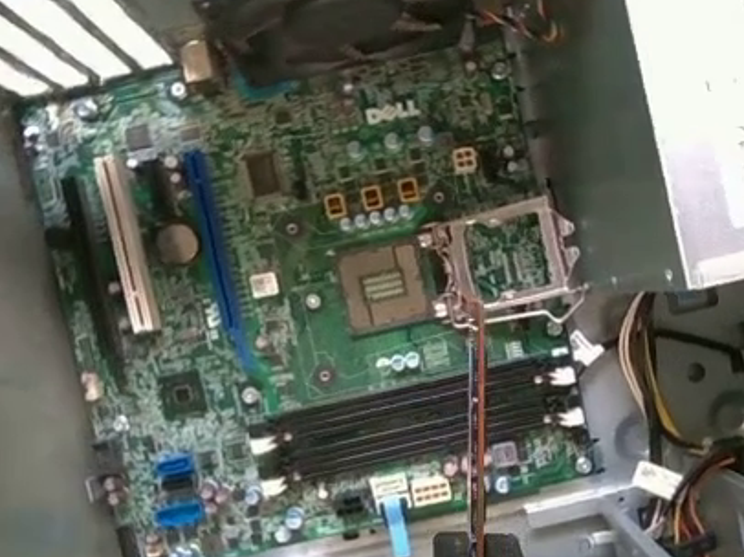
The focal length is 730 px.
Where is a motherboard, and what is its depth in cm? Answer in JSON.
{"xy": [268, 251], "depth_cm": 36.0}
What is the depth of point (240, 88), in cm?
35.7
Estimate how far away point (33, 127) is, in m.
0.353
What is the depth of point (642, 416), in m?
0.381
